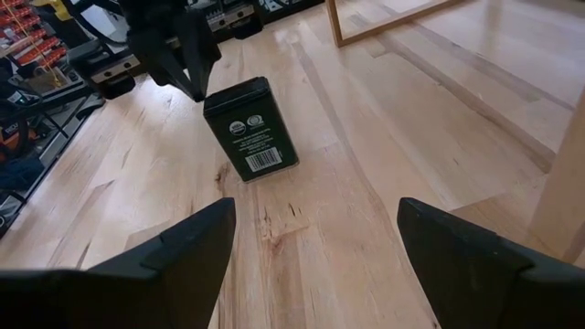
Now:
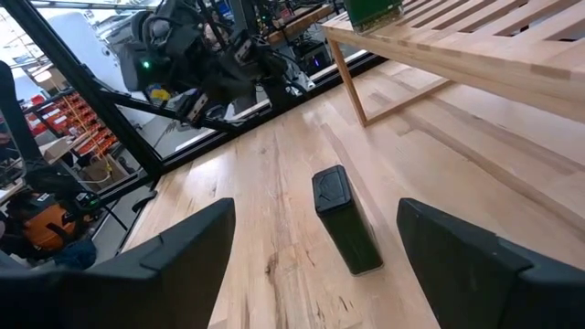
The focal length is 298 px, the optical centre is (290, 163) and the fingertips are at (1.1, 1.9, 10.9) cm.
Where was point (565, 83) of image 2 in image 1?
out of view
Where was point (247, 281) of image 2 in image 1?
[194, 188]
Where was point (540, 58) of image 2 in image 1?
out of view
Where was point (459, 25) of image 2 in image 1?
out of view
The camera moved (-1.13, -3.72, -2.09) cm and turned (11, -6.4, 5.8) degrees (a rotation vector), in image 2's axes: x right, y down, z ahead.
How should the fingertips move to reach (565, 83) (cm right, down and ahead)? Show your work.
Same point in image 1: out of view, so can't triangulate
Estimated depth: about 9.5 cm
Right of the camera = (x - centre x) * depth / focal length = (565 - 290) * 9.5 / 298 = 8.8 cm
Down from the camera = (y - centre y) * depth / focal length = (83 - 163) * 9.5 / 298 = -2.6 cm
From the fingertips = (right, down, depth) - fingertips = (8.8, -2.6, 9.5) - (1.1, 1.9, 10.9) = (7.7, -4.5, -1.4) cm
If I closed now, would that point be between the fingertips? no
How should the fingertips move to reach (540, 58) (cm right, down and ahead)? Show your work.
Same point in image 1: out of view, so can't triangulate
Estimated depth: about 10.6 cm
Right of the camera = (x - centre x) * depth / focal length = (540 - 290) * 10.6 / 298 = 8.9 cm
Down from the camera = (y - centre y) * depth / focal length = (58 - 163) * 10.6 / 298 = -3.7 cm
From the fingertips = (right, down, depth) - fingertips = (8.9, -3.7, 10.6) - (1.1, 1.9, 10.9) = (7.8, -5.6, -0.3) cm
If I closed now, would that point be between the fingertips? no
